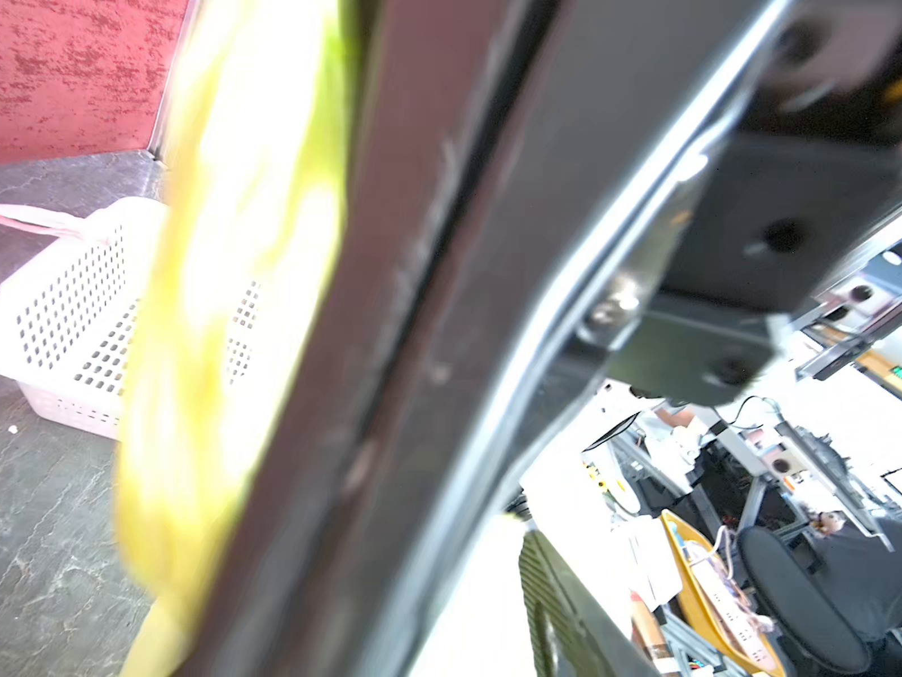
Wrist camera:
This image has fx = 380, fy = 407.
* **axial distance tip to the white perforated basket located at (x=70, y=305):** 273 millimeters.
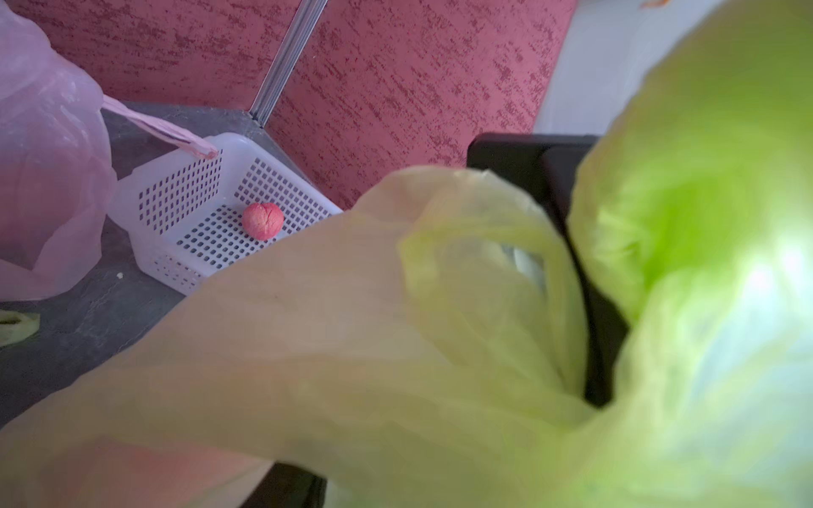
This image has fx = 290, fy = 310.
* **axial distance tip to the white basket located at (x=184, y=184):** 321 millimeters.
